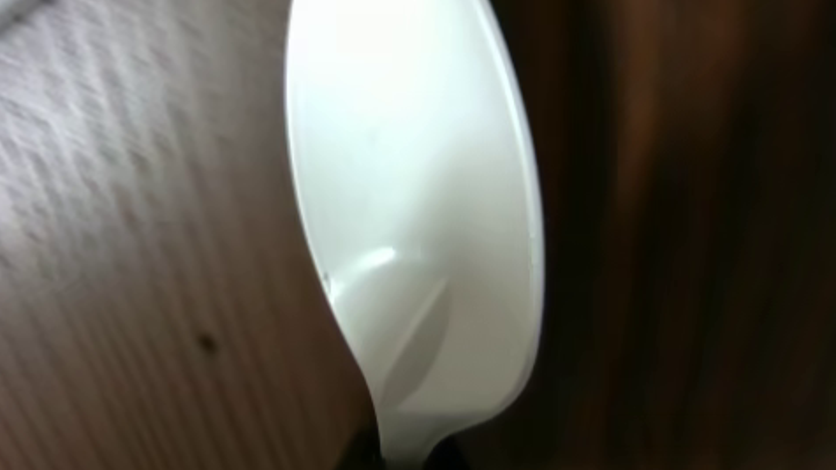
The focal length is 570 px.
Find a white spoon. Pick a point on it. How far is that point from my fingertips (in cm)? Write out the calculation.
Where the fingertips would meet: at (390, 461), depth: about 9.5 cm
White spoon: at (414, 169), depth: about 7.4 cm
Forward = object depth - fingertip depth = 7.4 - 9.5 = -2.1 cm
Right of the fingertips: about 0.3 cm
Down from the fingertips: about -4.5 cm
Distance = sqrt(forward^2 + right^2 + down^2) = sqrt((-2.1)^2 + 0.3^2 + (-4.5)^2) = 5.0 cm
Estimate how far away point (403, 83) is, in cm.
6.9
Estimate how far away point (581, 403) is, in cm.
9.6
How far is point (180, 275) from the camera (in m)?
0.086
